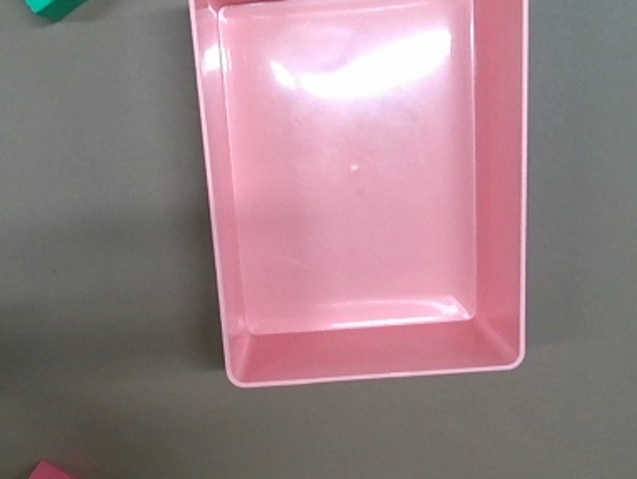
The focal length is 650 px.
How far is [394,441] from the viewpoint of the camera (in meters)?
0.645

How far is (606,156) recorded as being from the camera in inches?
23.61

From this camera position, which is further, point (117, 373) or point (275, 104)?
point (117, 373)

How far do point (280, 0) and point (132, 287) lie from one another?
291 mm

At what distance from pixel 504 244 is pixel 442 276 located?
83mm

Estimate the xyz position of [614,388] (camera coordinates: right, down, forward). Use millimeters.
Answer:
(288, 146, 644)

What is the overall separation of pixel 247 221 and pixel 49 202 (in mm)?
185

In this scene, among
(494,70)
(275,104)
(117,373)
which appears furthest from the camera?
(117,373)

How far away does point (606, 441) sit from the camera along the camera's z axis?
0.655 metres

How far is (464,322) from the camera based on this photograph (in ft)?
2.028

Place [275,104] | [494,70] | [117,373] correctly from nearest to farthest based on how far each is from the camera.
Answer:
[494,70], [275,104], [117,373]

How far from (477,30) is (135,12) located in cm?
29.2

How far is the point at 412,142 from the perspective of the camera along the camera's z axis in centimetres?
58.9

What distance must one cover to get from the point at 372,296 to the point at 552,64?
25.7 cm

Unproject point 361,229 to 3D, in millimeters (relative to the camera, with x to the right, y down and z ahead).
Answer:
(38, -9, 602)

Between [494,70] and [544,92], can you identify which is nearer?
[494,70]

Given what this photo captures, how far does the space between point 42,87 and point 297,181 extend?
0.242 meters

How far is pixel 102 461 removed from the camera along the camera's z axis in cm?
63.5

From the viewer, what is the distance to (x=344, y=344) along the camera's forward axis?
0.587m

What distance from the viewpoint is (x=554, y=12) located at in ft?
1.883

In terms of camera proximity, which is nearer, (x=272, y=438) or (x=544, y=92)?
(x=544, y=92)

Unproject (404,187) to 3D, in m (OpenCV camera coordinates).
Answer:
(0.077, -0.046, 0.596)

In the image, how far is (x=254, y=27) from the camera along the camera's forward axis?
0.563m
